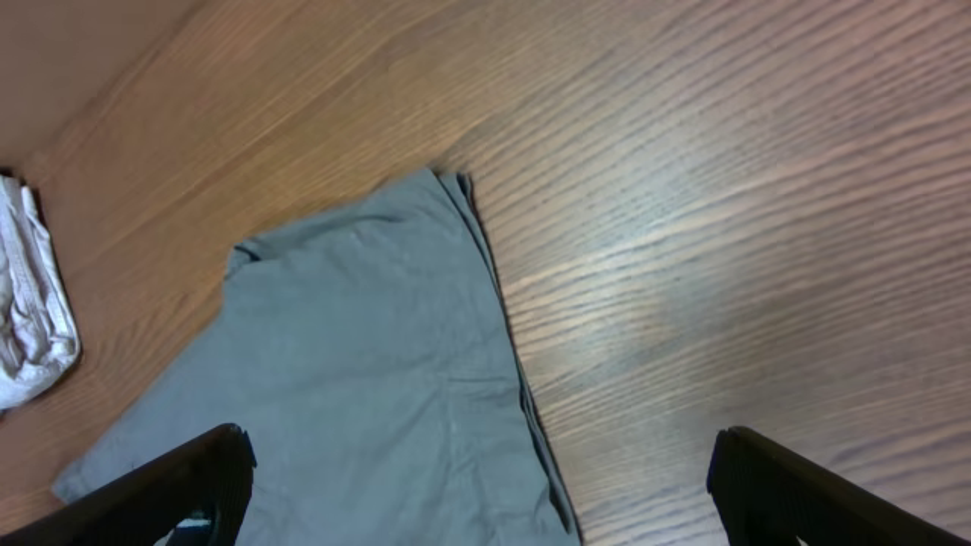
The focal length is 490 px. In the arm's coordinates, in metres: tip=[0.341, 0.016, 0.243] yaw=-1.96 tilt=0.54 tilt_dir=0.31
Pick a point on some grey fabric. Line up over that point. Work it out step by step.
Grey fabric: at (352, 357)
Going straight down, the gripper lands at: (618, 315)
Gap right in the image ≈ -0.216 m
Gap up in the image ≈ -0.045 m
Image right, in the arm's axes = (cos(yaw), sin(yaw)) = (cos(-1.96), sin(-1.96)) = (-0.379, -0.925)
Image up, in the arm's axes = (-sin(yaw), cos(yaw)) = (0.925, -0.379)
Move = gap right · image right + gap up · image up = -0.216 · (-0.379, -0.925) + (-0.045) · (0.925, -0.379) = (0.040, 0.217) m
New position = tip + move = (0.341, 0.016) + (0.040, 0.217) = (0.381, 0.233) m
Distance to move = √(0.040² + 0.217²) = 0.221 m
Already lined up (within 0.02 m)? 0.221 ≥ 0.02, so no
